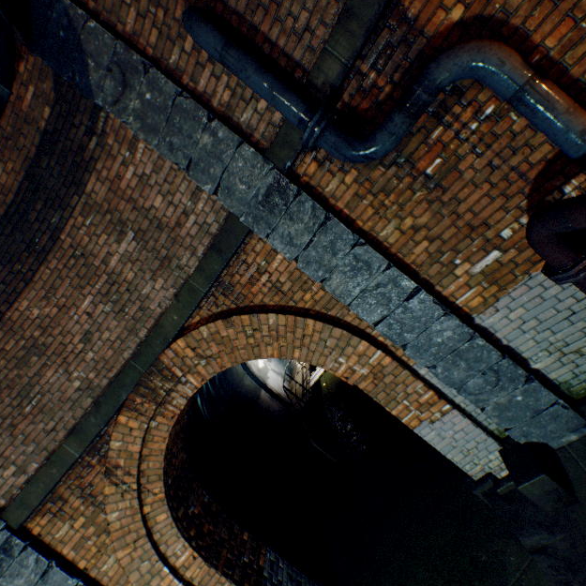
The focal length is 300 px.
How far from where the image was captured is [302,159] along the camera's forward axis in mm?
3071

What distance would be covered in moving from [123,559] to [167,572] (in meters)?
0.59

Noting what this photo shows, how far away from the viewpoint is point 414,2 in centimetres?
223

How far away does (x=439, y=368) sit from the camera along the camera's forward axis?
3.34m

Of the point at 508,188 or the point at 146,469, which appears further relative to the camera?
the point at 146,469

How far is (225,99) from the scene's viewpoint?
120 inches

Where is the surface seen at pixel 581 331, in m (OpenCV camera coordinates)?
(2.84, 0.38, 2.94)

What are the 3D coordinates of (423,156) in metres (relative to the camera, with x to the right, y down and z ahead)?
(1.18, -1.24, 2.71)

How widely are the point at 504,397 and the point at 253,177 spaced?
3573mm

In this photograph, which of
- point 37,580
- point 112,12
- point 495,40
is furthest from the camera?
point 37,580

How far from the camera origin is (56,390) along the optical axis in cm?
405

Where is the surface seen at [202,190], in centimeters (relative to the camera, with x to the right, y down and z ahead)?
(-104, -118, 348)

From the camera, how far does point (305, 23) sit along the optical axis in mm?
2559

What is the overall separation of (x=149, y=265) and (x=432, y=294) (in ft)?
11.2

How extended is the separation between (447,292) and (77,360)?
4.74 metres

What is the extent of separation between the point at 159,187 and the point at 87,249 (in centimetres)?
133

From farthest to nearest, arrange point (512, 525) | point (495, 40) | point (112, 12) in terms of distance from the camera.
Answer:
point (512, 525) → point (112, 12) → point (495, 40)

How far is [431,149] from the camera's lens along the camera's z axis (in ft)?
8.75

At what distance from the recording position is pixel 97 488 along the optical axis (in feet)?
13.2

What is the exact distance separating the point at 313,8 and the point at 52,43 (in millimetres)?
2743

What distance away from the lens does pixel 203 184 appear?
3252 mm

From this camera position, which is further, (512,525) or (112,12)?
(512,525)

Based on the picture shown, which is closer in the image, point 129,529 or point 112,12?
point 112,12
